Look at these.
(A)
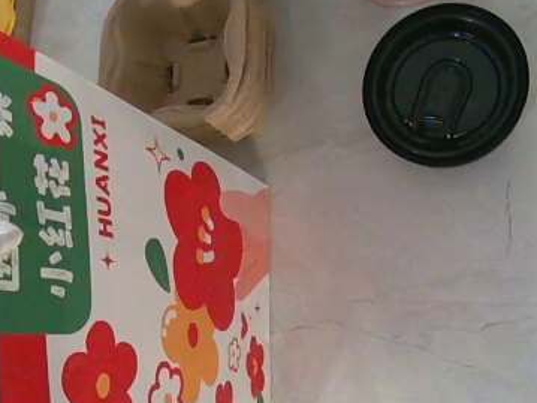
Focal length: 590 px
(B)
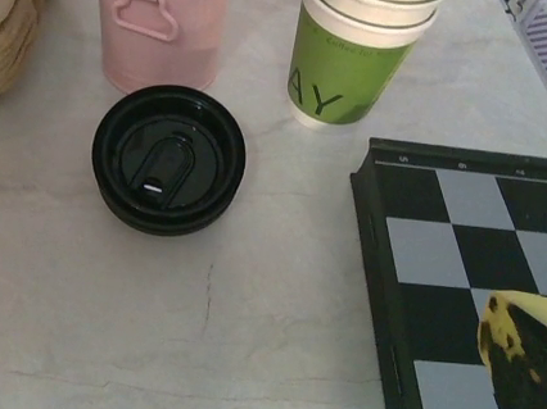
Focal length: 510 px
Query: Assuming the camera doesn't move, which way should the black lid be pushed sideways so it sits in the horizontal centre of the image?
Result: right
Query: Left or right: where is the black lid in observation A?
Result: right
